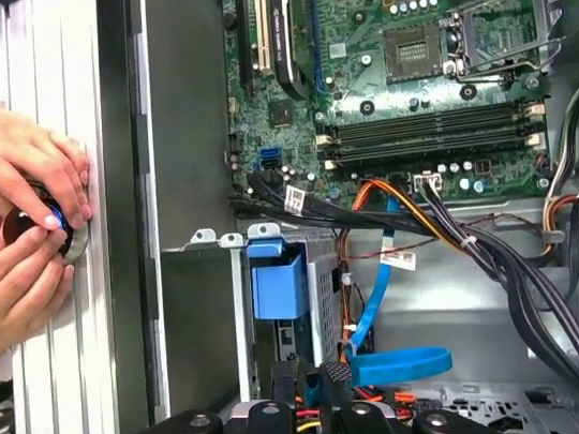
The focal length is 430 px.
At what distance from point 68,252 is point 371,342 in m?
0.31

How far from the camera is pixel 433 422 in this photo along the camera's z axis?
0.352 feet

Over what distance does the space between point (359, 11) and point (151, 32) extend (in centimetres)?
18.4

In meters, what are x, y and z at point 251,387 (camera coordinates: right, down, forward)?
(-0.020, 0.088, 0.218)

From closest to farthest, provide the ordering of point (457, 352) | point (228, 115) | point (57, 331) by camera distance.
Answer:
point (457, 352) → point (228, 115) → point (57, 331)

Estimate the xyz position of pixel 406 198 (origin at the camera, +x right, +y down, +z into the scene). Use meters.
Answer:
(0.077, -0.012, 0.282)

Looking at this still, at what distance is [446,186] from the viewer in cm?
32.1

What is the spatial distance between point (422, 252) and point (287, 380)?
229 mm

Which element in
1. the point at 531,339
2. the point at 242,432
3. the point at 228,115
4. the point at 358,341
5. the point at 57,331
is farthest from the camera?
the point at 57,331

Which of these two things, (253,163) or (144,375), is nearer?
(144,375)

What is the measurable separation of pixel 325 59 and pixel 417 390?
27.8 cm

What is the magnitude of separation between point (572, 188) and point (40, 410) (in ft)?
1.79

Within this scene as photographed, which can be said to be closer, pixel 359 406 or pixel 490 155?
pixel 359 406

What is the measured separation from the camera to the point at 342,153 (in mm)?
338

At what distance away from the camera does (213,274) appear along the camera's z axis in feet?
1.08

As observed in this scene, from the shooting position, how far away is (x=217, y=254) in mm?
340

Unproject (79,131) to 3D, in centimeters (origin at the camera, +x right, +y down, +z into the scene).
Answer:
(-22.4, -9.2, 44.8)

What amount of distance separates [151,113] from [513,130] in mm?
244

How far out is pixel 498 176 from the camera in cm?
31.2

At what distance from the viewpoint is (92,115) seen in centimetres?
44.4

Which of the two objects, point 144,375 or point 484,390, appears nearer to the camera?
point 144,375

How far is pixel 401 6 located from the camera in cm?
32.8

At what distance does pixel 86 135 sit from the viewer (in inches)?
17.53
